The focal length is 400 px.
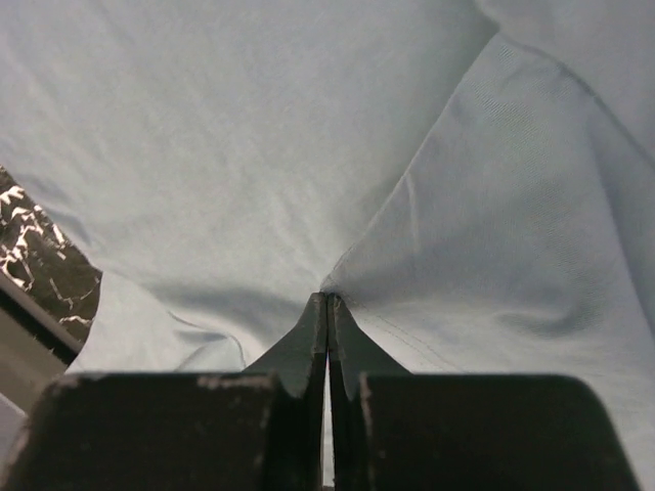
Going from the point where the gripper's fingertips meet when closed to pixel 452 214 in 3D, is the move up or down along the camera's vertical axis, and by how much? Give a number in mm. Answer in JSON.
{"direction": "up", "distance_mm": 34}

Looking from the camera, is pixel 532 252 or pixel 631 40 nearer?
pixel 631 40

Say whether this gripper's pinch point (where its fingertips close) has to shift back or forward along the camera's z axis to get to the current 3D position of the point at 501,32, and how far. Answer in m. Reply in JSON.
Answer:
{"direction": "back", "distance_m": 0.019}

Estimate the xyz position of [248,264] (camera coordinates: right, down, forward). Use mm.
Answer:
(-44, 8, 211)

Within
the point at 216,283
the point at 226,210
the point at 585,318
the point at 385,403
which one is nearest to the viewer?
the point at 385,403

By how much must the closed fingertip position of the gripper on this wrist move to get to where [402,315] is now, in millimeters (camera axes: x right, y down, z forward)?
(35, 11, 37)

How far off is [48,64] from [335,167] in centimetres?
14.3

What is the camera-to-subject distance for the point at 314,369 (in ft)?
0.262

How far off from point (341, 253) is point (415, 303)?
4.1 cm

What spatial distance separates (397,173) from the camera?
0.164 metres

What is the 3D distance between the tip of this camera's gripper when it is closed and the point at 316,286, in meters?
0.057

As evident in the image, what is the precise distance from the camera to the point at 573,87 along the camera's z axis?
0.431 ft

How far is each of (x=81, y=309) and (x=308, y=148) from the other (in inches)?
8.58

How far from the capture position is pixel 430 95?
146 mm

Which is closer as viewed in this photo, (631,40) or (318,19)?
(631,40)

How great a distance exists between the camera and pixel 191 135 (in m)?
0.182

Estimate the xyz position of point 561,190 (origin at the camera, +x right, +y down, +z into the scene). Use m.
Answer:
(0.085, -0.022, 0.147)

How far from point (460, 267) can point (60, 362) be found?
1.075 feet

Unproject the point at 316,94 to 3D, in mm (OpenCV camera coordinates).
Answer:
(-6, -61, 157)

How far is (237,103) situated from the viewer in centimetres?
16.8

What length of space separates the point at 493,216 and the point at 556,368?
0.083 meters

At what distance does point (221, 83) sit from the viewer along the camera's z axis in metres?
0.165

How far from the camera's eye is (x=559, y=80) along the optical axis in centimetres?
13.1

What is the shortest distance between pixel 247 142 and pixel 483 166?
99mm

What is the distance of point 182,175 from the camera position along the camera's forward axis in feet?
0.637

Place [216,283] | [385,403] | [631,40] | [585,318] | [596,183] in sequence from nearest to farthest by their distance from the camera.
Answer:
[385,403] < [631,40] < [596,183] < [585,318] < [216,283]

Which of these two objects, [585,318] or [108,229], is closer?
[585,318]
